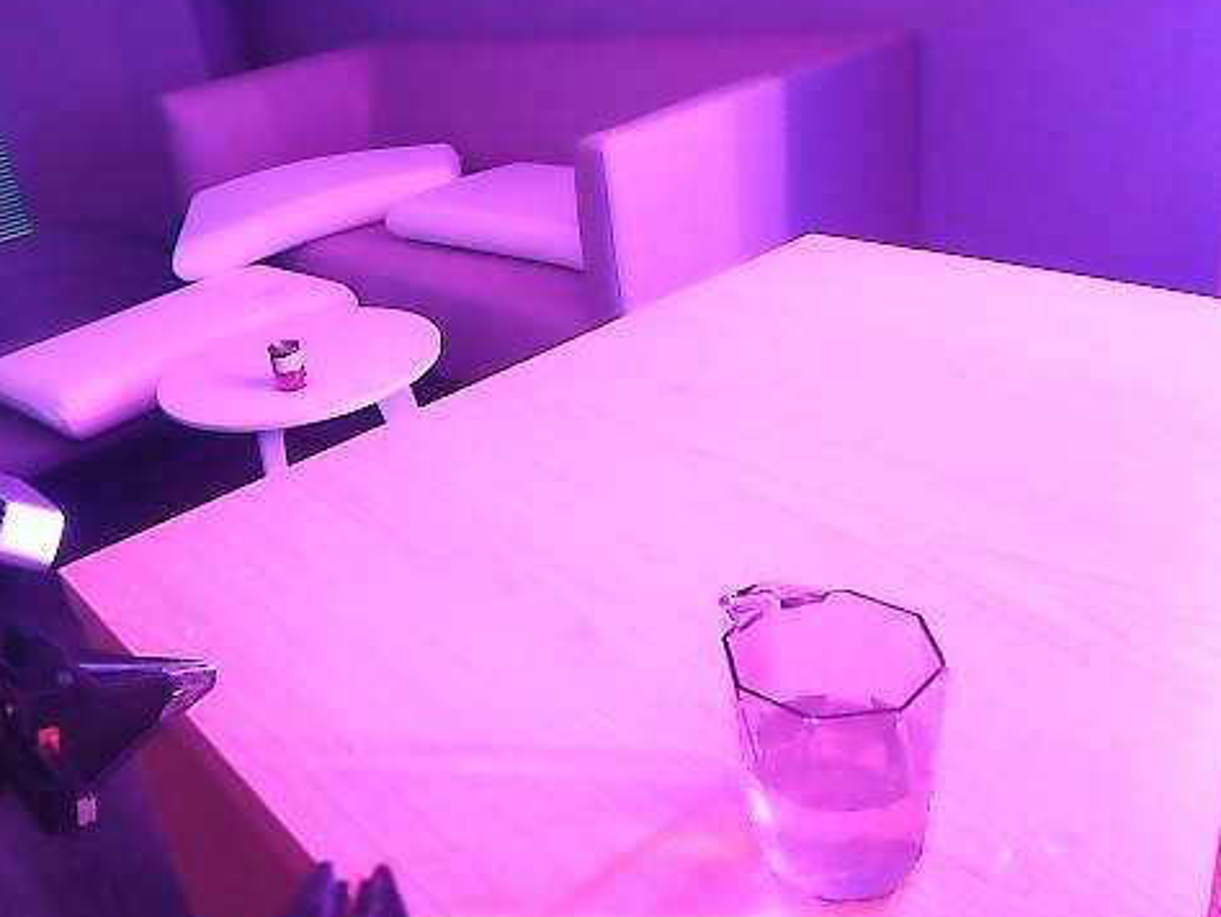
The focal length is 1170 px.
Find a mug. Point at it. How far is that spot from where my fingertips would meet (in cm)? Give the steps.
Where the fingertips would meet: at (356, 913), depth ≈ 9.6 cm
Mug: at (835, 745), depth ≈ 42.0 cm
Ahead = object depth - fingertip depth = 42.0 - 9.6 = 32.4 cm
Right of the fingertips ≈ 14.1 cm
Down from the fingertips ≈ 6.6 cm
Straight-line distance = √(ahead² + right² + down²) = √(32.4² + 14.1² + 6.6²) = 35.9 cm
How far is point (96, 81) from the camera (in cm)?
342.7
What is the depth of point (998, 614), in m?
0.61
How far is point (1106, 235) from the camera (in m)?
1.80
